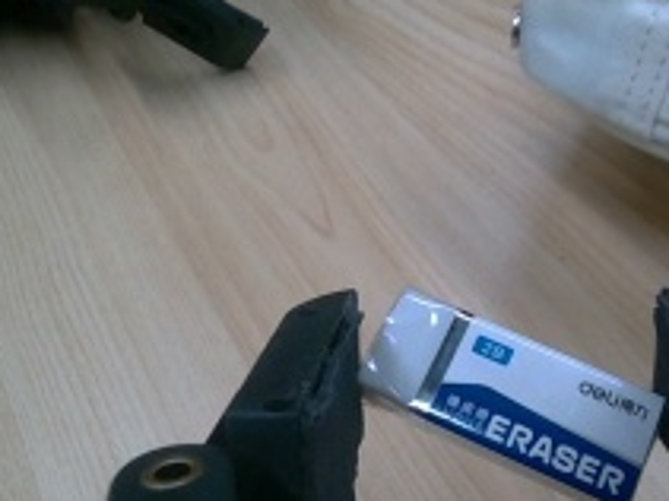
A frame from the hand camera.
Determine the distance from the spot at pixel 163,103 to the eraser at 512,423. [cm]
Approx. 22.4 cm.
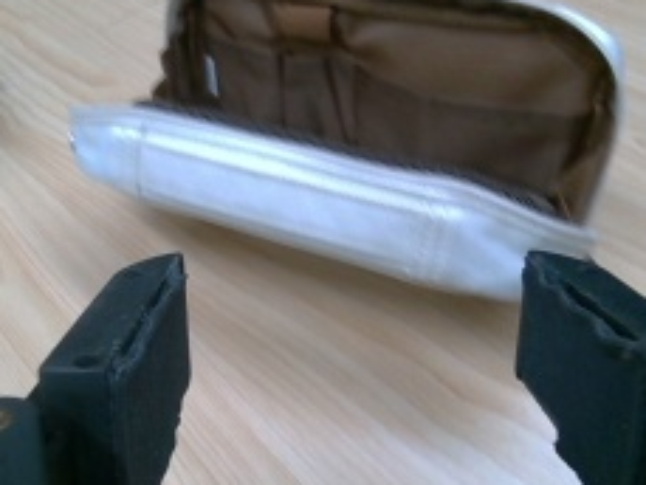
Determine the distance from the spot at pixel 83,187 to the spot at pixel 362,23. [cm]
Approx. 17.8 cm.
